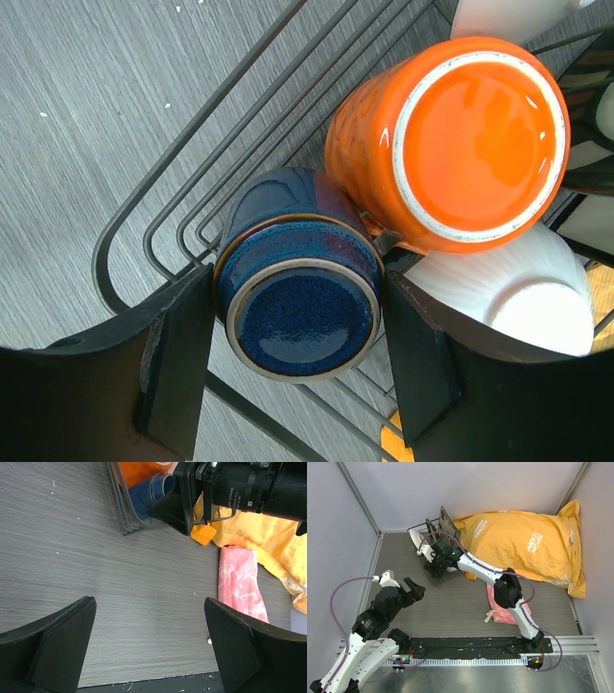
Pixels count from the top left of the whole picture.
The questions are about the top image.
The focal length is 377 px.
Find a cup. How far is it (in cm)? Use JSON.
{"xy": [299, 322], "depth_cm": 12.1}
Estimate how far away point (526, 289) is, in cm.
17.3
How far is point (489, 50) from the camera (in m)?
0.130
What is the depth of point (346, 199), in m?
0.161
